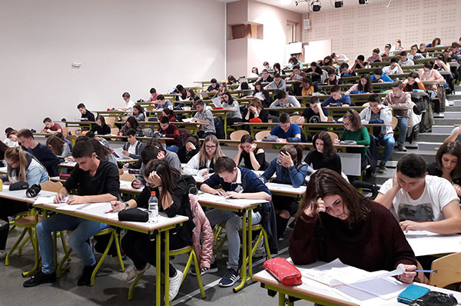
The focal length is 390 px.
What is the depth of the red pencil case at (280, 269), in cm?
183.2
